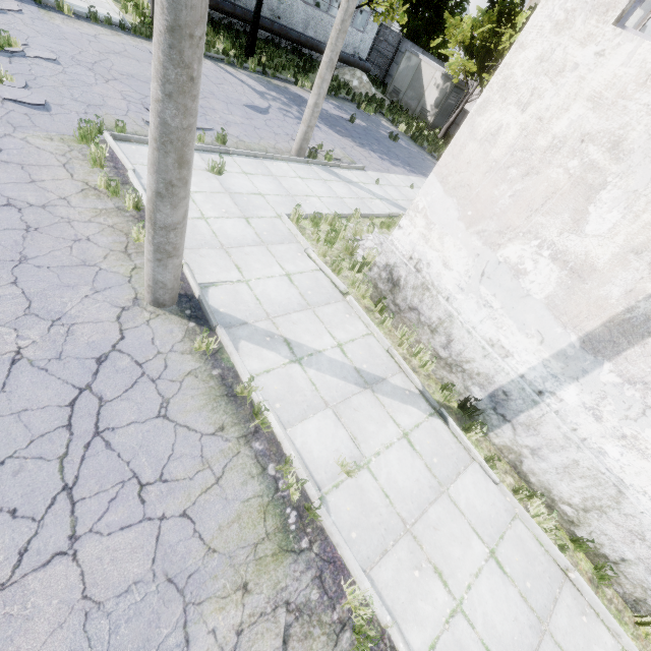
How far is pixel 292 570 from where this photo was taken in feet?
12.2

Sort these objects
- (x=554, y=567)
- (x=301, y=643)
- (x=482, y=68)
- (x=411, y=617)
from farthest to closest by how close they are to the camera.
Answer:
(x=482, y=68)
(x=554, y=567)
(x=411, y=617)
(x=301, y=643)

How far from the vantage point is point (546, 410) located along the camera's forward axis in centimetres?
540

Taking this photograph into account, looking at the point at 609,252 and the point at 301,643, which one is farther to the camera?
the point at 609,252

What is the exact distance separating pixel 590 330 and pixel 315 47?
27.1 metres

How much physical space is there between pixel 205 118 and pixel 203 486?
1121 cm

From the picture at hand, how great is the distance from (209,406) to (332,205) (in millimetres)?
7620

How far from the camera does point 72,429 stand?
148 inches

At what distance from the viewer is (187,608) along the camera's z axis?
318 cm

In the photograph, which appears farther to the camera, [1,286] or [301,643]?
[1,286]

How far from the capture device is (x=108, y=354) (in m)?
4.46

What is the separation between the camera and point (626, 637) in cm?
465

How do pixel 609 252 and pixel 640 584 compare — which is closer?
pixel 609 252

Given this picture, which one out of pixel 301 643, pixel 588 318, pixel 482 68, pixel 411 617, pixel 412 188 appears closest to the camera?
pixel 301 643

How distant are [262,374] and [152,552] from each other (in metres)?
2.56

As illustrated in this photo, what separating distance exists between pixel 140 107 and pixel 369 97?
57.4 feet

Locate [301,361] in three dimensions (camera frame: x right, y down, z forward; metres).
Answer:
(-0.42, 0.63, 5.71)

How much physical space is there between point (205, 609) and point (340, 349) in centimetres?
413

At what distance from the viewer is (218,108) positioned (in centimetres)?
1153

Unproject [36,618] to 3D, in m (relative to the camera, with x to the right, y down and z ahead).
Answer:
(-2.47, 2.51, 2.78)

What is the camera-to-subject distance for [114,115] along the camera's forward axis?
8484 millimetres

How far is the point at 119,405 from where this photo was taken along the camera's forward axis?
4.11 meters

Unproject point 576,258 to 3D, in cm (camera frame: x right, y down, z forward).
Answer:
(359, -95, 466)
